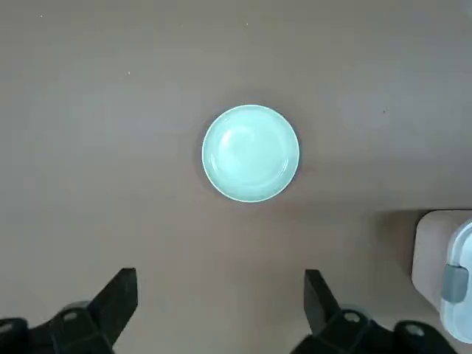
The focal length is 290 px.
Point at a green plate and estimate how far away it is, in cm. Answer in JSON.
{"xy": [249, 150], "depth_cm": 60.1}
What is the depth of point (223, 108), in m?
0.60
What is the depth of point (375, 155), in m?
0.61
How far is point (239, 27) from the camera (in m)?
0.57
